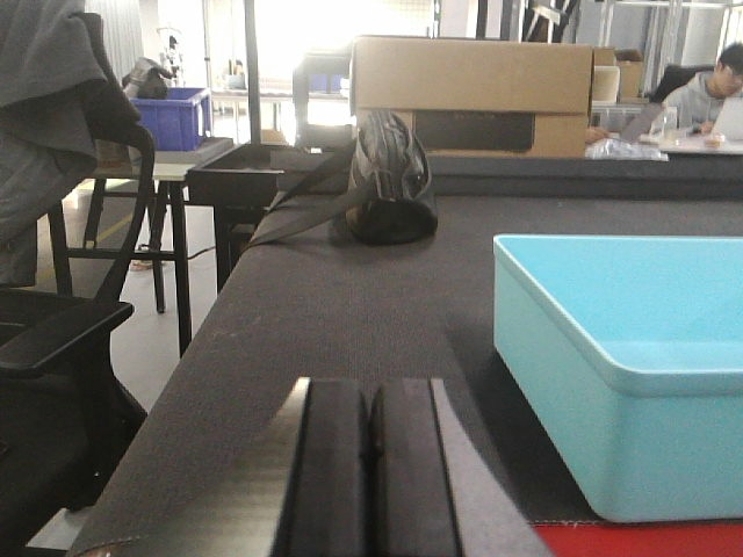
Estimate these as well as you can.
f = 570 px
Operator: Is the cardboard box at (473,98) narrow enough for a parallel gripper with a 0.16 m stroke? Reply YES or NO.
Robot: NO
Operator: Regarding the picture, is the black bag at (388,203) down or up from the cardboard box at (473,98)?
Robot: down
